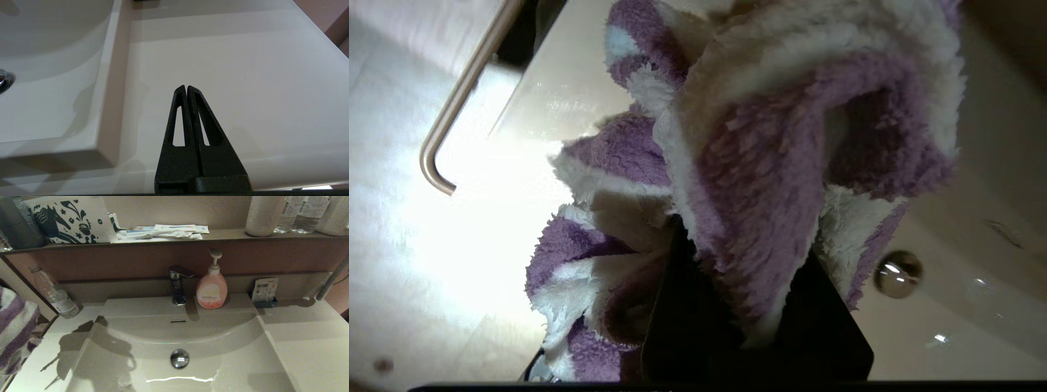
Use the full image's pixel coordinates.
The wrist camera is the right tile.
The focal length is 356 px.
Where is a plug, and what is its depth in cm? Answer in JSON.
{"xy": [898, 273], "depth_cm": 48.7}
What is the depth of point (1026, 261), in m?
0.507
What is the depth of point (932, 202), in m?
0.465
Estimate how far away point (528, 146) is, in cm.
33.0
